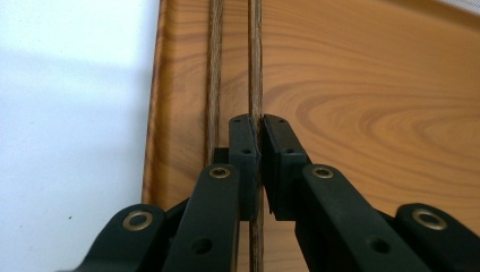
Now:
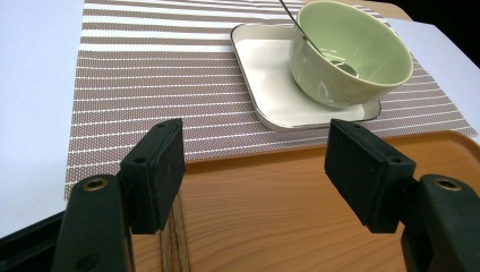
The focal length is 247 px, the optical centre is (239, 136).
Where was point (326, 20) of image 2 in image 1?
out of view
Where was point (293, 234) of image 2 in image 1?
[346, 49]
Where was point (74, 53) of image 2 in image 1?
out of view
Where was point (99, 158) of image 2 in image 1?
out of view
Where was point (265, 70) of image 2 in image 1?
out of view
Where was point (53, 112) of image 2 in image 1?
out of view
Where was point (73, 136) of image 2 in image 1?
out of view
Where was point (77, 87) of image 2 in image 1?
out of view
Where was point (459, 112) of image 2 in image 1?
out of view
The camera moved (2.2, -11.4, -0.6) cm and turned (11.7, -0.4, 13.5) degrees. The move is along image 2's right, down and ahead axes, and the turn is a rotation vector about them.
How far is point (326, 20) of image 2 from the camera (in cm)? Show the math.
Match in image 1: out of view, so can't triangulate
Depth ≈ 27.3 cm
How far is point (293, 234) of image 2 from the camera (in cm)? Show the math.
Match in image 1: (346, 49)
Lens distortion: small
Corrected for the turn = (346, 49) rotated by (-11.7, 0.4, -13.5) degrees = (326, 81)
Parallax in y = 81 - 234 = -153 px
Pixels from centre = 81 - 136 = -55 px
Depth = (focal length · move down - pixels from centre · move ahead) / parallax = (247 · (-11.4) - (-55) · (-0.6)) / (-153) = (-2815.8 - 33) / (-153) = -2848.8 / (-153) = 18.6 cm
